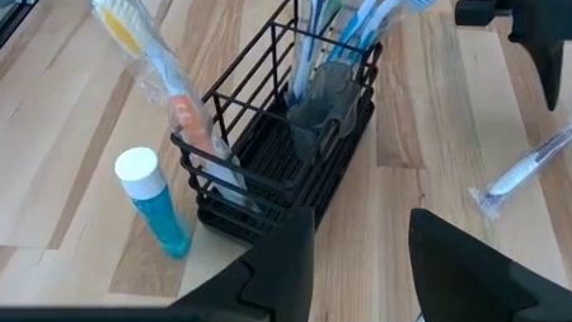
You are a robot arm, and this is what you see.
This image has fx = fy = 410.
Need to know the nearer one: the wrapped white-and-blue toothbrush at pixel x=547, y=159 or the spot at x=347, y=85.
the spot at x=347, y=85

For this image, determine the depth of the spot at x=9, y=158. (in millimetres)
approximately 342 mm

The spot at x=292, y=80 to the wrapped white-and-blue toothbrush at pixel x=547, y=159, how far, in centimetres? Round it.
approximately 22 cm

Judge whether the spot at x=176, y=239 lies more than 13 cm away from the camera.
yes

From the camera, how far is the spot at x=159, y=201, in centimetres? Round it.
approximately 24 cm

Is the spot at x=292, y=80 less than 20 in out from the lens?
yes

